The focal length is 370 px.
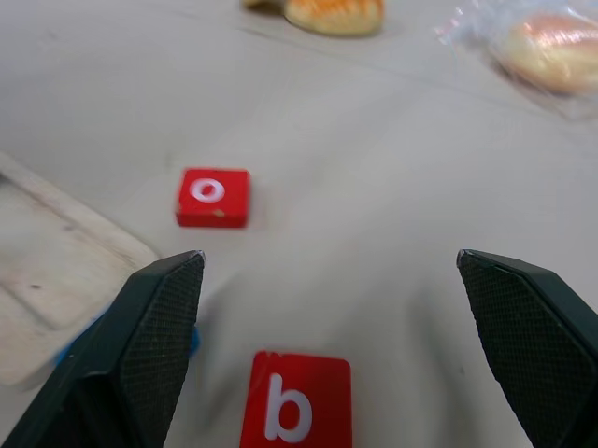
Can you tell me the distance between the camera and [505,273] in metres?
0.081

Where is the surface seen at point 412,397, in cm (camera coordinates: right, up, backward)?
(3.5, -5.2, -10.9)

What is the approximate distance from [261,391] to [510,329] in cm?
6.7

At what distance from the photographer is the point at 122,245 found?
14.4 cm

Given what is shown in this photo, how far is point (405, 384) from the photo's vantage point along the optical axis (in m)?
0.111

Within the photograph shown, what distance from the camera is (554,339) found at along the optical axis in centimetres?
6.5

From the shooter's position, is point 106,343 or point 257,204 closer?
point 106,343

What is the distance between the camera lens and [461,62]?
0.951 ft

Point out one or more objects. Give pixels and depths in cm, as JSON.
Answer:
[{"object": "letter blocks", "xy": [296, 407], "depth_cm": 10.2}]

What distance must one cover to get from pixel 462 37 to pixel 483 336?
1.052ft

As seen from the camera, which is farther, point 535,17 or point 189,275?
point 535,17

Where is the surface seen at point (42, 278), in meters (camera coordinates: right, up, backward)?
(-0.090, -0.020, -0.130)

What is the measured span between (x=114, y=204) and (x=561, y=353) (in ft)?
0.526

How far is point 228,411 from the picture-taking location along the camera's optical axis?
0.342 ft

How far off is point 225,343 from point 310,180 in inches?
3.51

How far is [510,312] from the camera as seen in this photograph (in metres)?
0.079

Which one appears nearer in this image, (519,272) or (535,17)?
(519,272)

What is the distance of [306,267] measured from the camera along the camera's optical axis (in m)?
0.142
